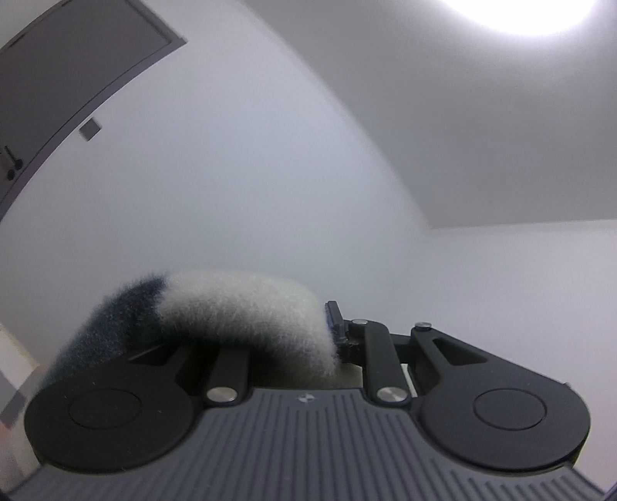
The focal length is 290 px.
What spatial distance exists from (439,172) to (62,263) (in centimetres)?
208.7

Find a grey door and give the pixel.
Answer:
(58,84)

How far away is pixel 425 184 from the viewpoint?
1.758m

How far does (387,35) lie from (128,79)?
1306 mm

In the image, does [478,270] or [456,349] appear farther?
[478,270]

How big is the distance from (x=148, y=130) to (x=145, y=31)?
651mm

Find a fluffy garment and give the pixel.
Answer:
(239, 308)

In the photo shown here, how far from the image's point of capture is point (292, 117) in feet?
4.969

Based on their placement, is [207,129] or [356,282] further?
[356,282]

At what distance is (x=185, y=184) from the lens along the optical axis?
1.247 meters

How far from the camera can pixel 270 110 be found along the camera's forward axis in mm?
1451

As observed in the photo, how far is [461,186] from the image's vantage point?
1.580m

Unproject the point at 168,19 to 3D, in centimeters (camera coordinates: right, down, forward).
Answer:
(-79.3, -126.4, 114.1)

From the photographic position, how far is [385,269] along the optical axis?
1808mm

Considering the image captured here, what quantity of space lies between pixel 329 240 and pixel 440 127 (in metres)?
0.895

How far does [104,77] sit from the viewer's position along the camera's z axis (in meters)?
1.006

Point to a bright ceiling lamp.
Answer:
(520, 12)

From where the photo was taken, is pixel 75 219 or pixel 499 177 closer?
pixel 75 219

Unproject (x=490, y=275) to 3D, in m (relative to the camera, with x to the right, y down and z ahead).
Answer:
(1.096, 0.204, 1.486)

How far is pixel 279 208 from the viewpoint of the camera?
4.829 feet
